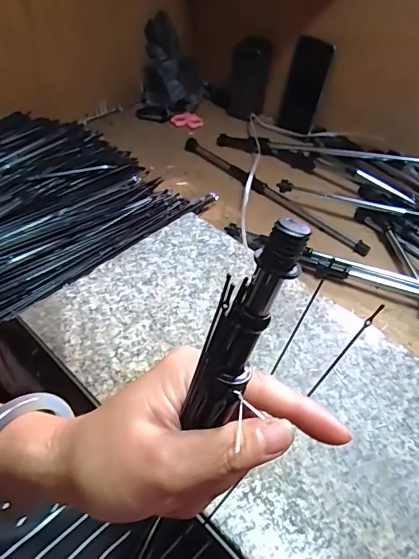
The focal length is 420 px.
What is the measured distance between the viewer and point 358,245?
56.7 centimetres

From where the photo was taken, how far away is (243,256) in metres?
0.52

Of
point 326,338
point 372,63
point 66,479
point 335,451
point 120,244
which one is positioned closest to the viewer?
point 66,479

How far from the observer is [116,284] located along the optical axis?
18.90 inches

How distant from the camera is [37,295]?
46.8cm

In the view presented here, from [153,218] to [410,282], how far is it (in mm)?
336

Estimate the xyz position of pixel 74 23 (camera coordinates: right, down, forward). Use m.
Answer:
(-0.227, -0.429, 0.703)

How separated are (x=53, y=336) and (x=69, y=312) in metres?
0.03

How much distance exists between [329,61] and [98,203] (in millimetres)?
450

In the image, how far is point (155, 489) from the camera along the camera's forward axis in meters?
0.16

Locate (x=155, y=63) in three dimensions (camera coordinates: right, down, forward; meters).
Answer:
(-0.100, -0.402, 0.780)

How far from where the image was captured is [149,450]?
0.533ft

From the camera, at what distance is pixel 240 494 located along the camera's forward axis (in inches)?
13.03

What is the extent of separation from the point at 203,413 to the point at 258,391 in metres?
0.03

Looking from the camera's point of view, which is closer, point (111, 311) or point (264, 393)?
point (264, 393)

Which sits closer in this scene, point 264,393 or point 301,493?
point 264,393

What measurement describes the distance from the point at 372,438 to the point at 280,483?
94 mm

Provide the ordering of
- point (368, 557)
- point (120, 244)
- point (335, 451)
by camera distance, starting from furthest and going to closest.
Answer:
1. point (120, 244)
2. point (335, 451)
3. point (368, 557)

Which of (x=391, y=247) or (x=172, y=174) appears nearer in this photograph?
(x=391, y=247)

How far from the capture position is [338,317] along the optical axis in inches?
18.16

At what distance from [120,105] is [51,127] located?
249mm

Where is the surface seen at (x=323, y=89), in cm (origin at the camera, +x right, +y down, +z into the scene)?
(19.4, -32.4, 71.5)

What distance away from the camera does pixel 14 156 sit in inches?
22.85
